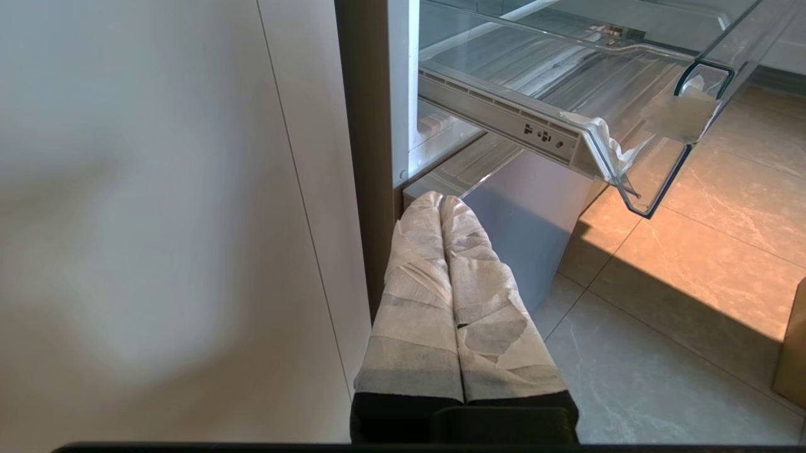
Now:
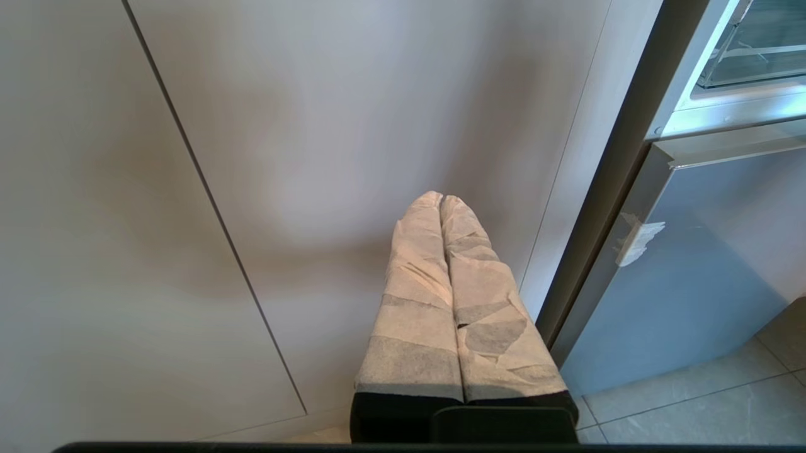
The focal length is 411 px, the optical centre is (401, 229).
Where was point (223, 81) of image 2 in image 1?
out of view
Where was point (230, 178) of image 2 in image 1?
out of view
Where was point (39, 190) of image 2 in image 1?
out of view
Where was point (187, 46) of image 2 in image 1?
out of view
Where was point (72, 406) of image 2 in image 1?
out of view
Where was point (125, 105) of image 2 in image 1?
out of view
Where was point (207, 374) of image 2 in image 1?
out of view
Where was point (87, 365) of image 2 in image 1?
out of view
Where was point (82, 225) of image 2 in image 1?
out of view
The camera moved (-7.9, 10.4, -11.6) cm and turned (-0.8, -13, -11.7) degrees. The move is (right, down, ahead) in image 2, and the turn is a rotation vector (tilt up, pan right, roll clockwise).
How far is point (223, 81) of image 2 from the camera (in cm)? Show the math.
Match in image 1: out of view, so can't triangulate
Estimated depth ≈ 38.2 cm
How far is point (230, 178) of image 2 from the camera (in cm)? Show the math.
Match in image 1: out of view, so can't triangulate
Estimated depth ≈ 45.6 cm
